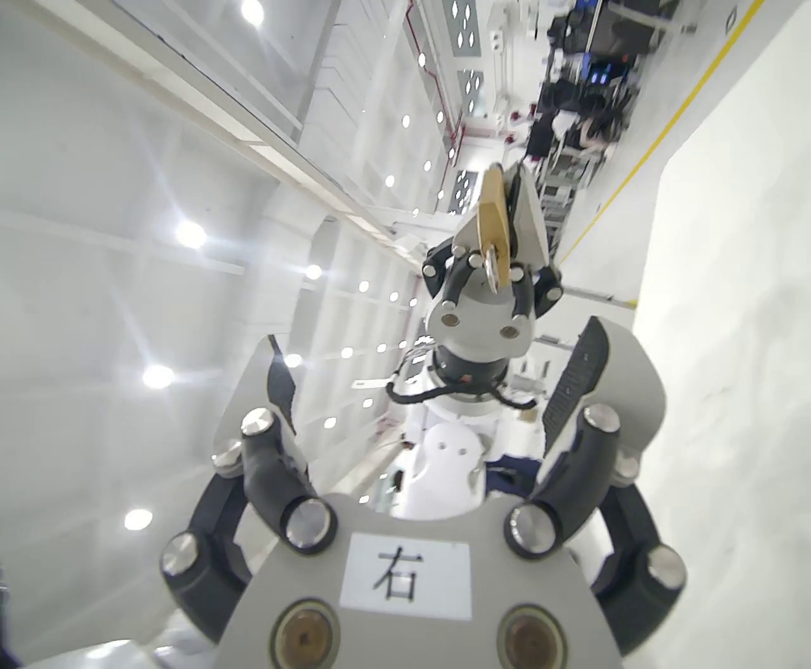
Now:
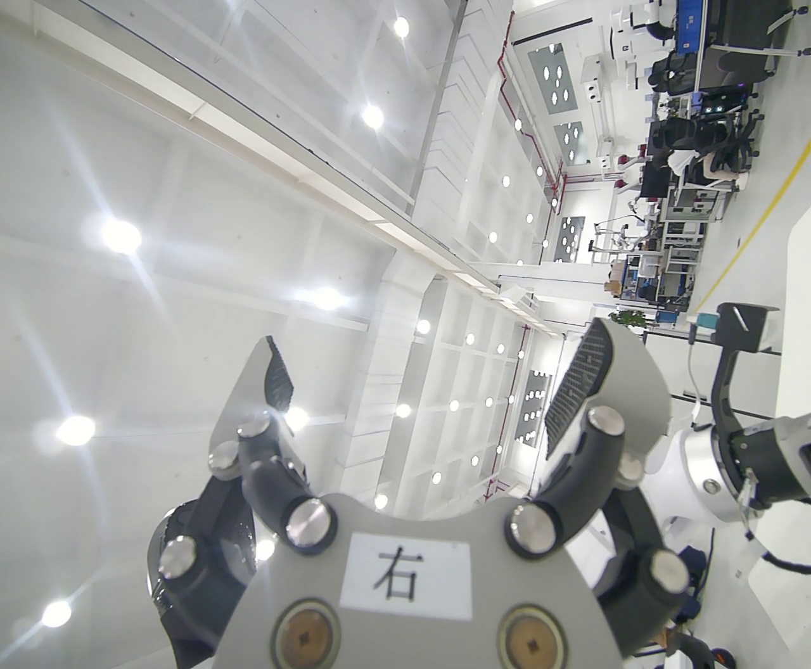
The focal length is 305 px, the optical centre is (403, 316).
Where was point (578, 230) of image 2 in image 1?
[471, 185]
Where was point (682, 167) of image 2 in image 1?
[563, 131]
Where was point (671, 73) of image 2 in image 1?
[568, 30]
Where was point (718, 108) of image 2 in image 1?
[602, 77]
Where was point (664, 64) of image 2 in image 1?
[563, 21]
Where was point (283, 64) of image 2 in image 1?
out of view
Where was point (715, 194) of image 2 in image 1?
[586, 162]
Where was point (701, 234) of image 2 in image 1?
[569, 199]
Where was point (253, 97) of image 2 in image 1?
out of view
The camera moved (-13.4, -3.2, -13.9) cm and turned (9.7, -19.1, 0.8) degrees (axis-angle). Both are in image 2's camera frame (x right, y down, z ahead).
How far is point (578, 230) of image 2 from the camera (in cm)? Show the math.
Match in image 1: (471, 185)
Lens distortion: small
With the camera's turn undone = (471, 185) rotated by (-9.7, 19.1, -0.8) degrees = (581, 228)
Parallax in x = 581 − 578 = 3 px, too small to triangulate
Depth by eye ≈ 797.4 cm
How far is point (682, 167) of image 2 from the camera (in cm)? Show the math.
Match in image 1: (563, 131)
Lens distortion: too large to triangulate
Depth by eye ≈ 328.3 cm
